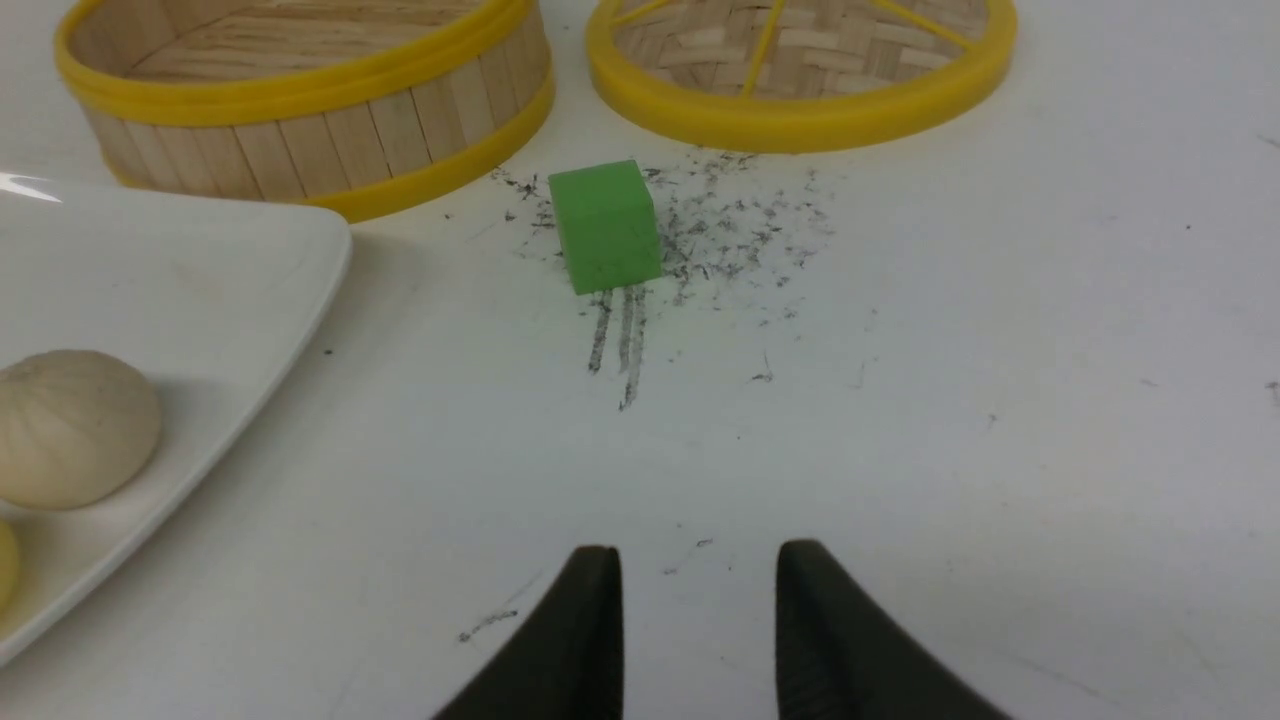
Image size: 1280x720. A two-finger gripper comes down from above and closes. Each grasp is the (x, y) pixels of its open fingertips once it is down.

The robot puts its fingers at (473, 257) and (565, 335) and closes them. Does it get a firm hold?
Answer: No

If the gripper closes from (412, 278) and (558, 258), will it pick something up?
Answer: No

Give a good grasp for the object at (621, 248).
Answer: [[536, 260], [677, 230]]

